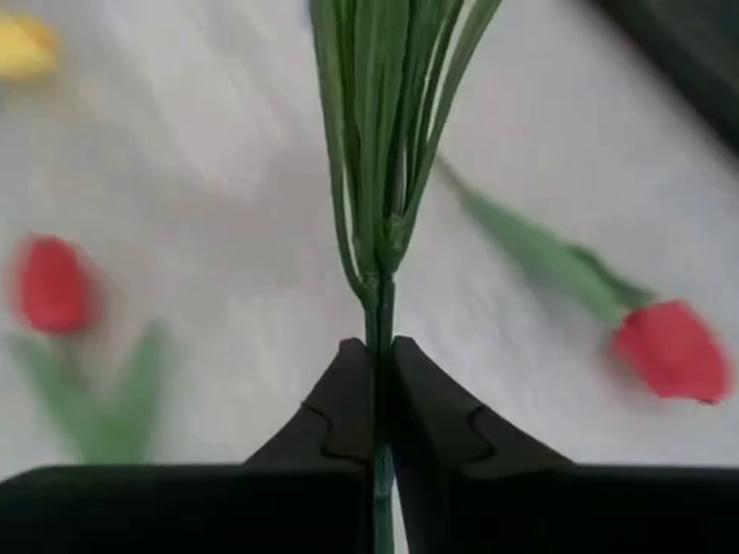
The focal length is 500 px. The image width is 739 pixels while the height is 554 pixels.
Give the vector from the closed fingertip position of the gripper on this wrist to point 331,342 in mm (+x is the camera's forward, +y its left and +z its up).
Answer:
(131, 21, -12)

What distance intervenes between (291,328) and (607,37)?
26.2 centimetres

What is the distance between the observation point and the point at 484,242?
10.31 inches

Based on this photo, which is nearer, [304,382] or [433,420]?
[433,420]

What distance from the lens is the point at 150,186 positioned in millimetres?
268

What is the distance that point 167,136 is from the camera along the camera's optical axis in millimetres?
280

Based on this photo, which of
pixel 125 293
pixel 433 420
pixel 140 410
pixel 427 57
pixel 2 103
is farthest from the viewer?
pixel 2 103

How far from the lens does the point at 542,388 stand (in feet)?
0.77

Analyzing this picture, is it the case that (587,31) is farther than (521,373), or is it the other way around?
(587,31)

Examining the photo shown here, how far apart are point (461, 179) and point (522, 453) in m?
0.23

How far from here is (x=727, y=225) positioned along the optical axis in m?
0.27

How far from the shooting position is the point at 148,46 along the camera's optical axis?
30.4 centimetres

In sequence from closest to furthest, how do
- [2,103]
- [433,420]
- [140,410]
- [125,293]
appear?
[433,420] → [140,410] → [125,293] → [2,103]

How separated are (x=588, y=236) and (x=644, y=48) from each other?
0.438 feet

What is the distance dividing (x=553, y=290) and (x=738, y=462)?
10.6 cm

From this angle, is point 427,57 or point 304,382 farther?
point 304,382

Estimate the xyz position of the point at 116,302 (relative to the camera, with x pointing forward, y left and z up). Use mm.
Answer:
(243, 129, -13)

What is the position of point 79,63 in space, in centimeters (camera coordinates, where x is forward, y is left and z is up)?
(29.7, 18.2, 13.4)

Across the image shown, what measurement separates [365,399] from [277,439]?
0.02 metres

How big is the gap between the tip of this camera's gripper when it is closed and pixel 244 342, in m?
0.14

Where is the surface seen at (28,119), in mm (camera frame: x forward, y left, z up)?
(282, 204, 95)

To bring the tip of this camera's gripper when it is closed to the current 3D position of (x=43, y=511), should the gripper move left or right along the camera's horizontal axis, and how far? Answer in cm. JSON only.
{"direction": "left", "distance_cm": 2.5}

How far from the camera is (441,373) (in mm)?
88

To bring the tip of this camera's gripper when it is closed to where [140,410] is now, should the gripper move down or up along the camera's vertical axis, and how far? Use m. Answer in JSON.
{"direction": "down", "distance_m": 0.040}

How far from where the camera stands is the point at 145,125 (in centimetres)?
28.2

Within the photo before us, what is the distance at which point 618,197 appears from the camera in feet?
0.90

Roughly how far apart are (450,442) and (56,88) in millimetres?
332
